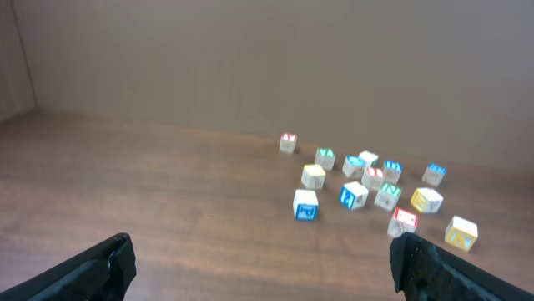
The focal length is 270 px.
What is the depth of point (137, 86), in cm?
60.6
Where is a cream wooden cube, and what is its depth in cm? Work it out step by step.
Location: (314, 174)
Endpoints: (302, 176), (324, 176)
Apparent span = 324 − 302 = 22 px
Real span ≈ 3.8 cm
Distance from the camera = focal length × real span / apparent span = 270 × 3.8 / 22 = 46.6 cm
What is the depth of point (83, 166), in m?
0.44
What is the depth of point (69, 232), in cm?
31.7
